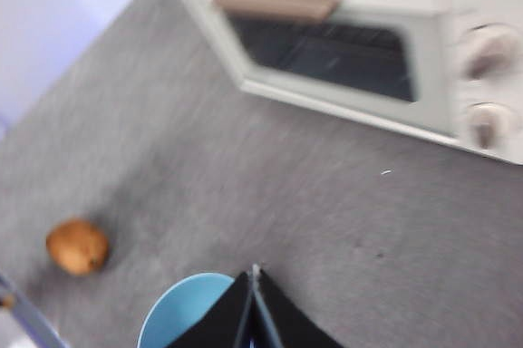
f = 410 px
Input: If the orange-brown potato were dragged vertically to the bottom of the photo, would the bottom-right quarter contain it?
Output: no
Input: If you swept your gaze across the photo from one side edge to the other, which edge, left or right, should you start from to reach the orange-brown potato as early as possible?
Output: left
